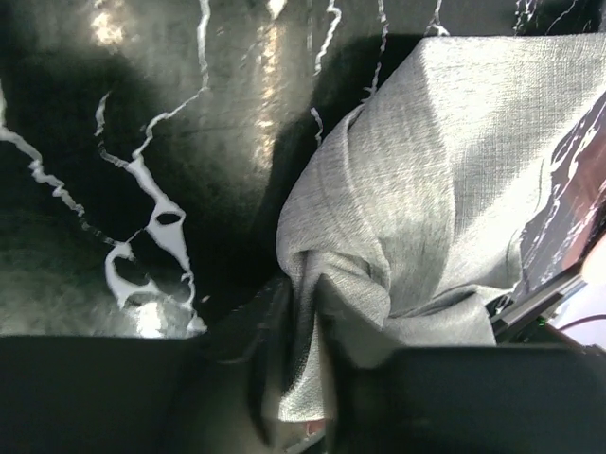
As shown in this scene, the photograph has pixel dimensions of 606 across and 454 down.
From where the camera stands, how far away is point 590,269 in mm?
550

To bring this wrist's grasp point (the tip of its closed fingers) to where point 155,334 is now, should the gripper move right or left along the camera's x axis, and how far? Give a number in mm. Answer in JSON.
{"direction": "left", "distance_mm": 50}

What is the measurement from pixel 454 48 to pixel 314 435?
0.839ft

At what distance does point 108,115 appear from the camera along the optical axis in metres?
0.09

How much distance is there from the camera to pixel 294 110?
114 millimetres

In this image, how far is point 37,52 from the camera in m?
0.07

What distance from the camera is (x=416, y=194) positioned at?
135mm

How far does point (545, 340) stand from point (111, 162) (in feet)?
1.81

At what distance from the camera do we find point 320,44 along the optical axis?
0.11m

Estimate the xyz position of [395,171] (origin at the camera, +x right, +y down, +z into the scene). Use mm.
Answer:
(32, -21, 131)

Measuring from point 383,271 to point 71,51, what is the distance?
126mm

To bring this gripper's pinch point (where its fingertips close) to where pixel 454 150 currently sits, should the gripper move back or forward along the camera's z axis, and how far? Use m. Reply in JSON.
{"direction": "forward", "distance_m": 0.029}

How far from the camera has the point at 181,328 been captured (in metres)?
0.13

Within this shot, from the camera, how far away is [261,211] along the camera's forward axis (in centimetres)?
12.8

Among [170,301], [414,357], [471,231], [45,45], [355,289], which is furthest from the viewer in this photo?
[471,231]

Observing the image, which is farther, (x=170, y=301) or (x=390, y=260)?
(x=390, y=260)

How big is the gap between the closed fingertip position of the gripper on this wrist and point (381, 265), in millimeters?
34

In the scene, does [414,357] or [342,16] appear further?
[342,16]

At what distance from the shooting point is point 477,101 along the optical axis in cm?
16.5

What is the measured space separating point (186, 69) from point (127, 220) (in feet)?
0.14

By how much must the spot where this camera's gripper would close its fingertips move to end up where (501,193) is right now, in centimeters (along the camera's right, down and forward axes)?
(10.4, -3.9, 4.1)

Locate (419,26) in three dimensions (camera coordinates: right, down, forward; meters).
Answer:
(0.040, -0.071, 0.127)

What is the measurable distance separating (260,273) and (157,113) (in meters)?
0.07

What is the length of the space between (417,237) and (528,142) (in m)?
0.08

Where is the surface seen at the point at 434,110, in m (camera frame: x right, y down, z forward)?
(0.044, -0.041, 0.126)

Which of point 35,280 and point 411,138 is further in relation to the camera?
point 411,138

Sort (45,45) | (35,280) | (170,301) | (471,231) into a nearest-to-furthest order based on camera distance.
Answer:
(45,45), (35,280), (170,301), (471,231)
